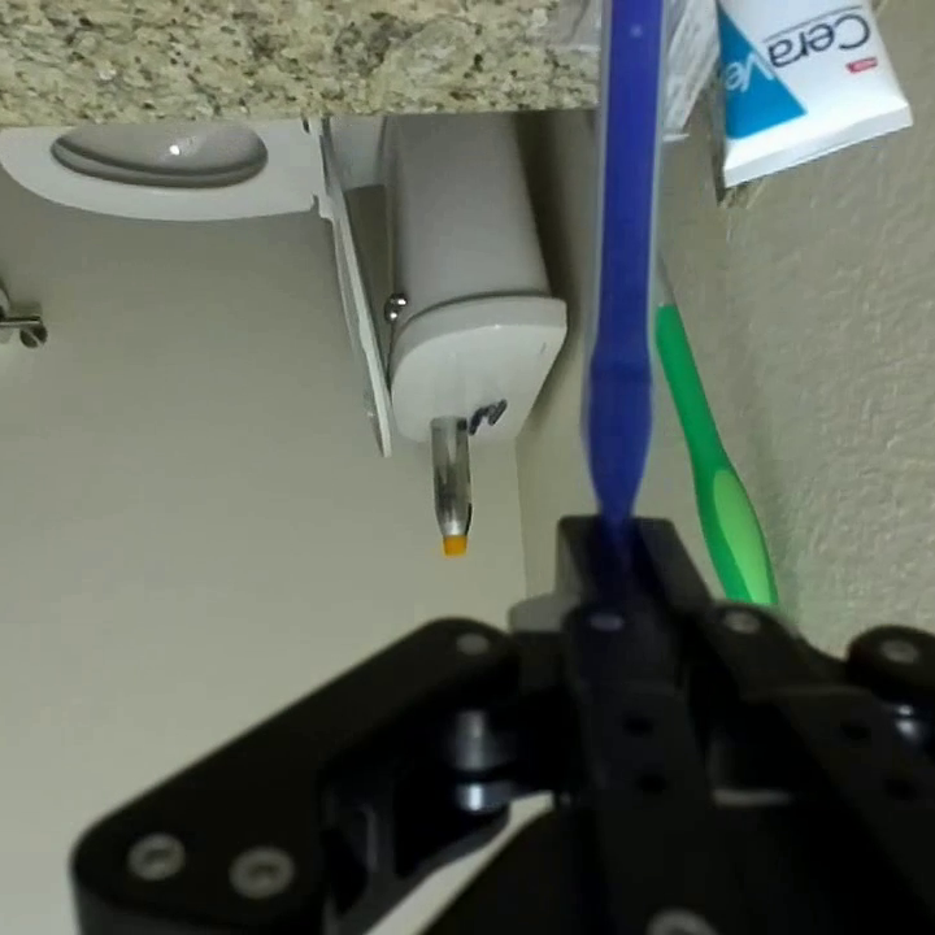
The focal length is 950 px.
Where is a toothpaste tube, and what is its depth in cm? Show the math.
Position in the image: (810, 86)
Opposite edges: (725, 93), (899, 89)
Apparent size = sqrt((899 - 725)^2 + (93 - 89)^2) = 174 px
True size ≈ 5.5 cm
Depth = focal length * true size / apparent size = 950 * 5.5 / 174 = 30.0 cm
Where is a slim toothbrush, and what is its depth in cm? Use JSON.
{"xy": [730, 521], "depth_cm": 54.3}
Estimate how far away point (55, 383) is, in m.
1.77
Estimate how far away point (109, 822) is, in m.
0.09
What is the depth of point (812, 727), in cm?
9.8
